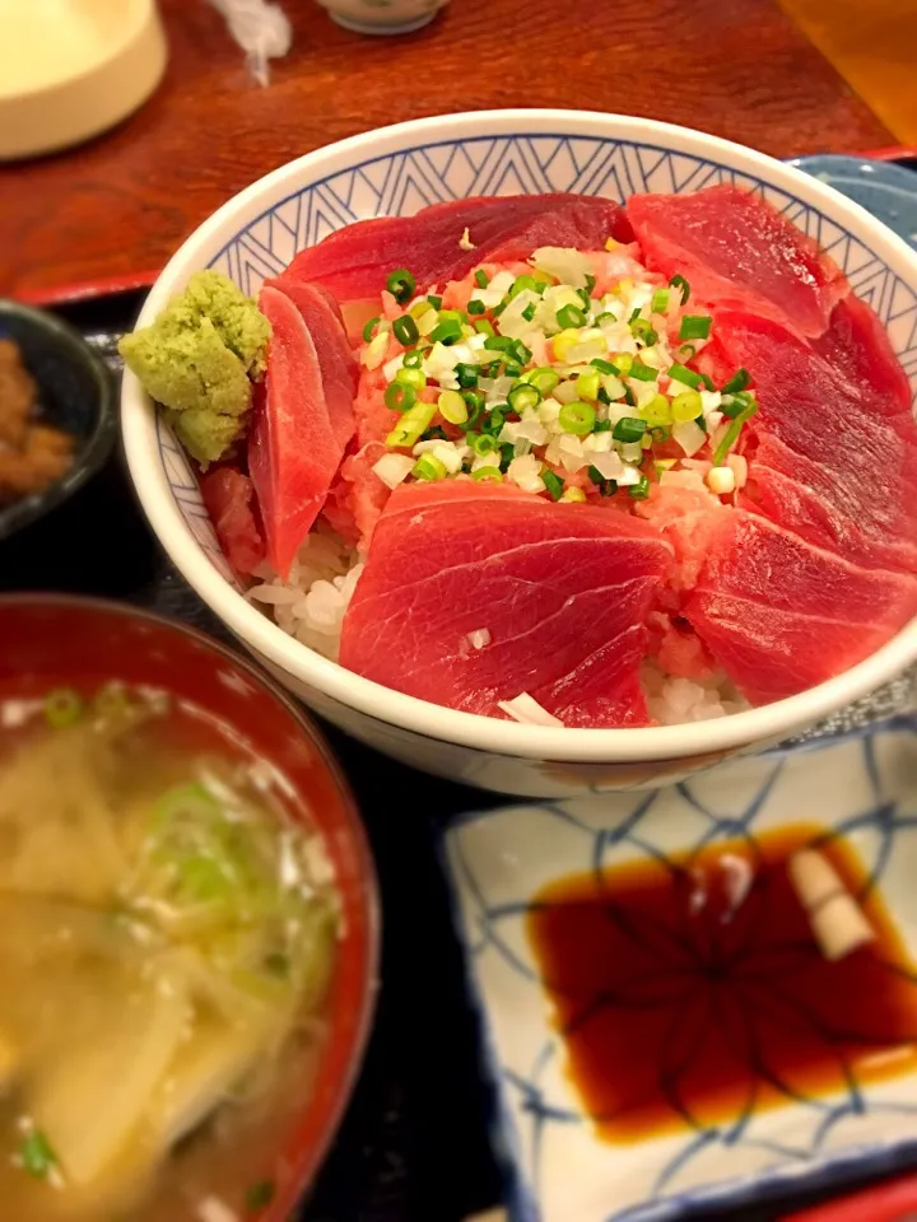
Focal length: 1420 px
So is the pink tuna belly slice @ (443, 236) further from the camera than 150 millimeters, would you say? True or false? true
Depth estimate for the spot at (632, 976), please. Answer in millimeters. 263 millimeters
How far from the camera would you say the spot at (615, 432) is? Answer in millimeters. 257 millimeters
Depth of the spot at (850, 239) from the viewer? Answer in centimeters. 29.0 centimeters
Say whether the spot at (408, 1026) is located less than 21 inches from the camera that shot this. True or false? true
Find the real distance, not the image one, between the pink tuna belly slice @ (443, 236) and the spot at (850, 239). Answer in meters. 0.083 meters
